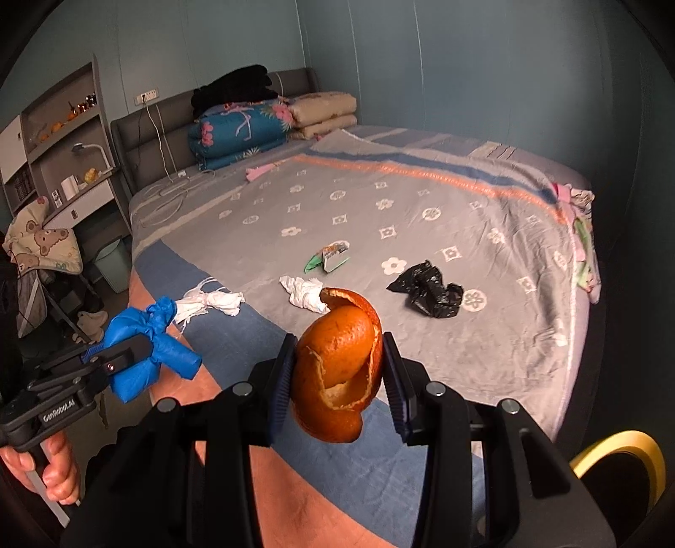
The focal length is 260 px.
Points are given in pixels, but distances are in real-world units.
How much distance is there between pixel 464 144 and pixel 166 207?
5.205ft

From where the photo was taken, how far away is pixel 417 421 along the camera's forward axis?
0.067m

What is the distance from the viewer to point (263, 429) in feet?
0.204

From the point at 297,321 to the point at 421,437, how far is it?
34.4cm

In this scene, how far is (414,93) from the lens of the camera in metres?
1.439

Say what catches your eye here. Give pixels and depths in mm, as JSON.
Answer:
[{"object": "curled orange peel", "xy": [337, 366], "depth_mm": 99}, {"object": "grey flower-patterned bedspread", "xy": [422, 202], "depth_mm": 608}]

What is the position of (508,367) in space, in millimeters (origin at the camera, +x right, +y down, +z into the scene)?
(222, 124, 273)

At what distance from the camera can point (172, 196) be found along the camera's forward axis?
1.123 meters

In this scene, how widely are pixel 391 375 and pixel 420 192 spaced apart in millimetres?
653

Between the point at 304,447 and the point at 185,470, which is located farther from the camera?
the point at 304,447

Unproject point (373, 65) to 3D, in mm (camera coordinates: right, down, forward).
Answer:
(258, -1588, 1502)

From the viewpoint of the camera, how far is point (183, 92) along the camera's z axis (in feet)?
4.487

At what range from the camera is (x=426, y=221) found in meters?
0.549

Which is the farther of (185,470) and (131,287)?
(131,287)

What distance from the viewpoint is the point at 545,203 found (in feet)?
1.692

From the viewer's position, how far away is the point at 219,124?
1.170 metres

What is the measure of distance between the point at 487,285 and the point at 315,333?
0.388 metres

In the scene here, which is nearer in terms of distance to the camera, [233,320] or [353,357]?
[353,357]
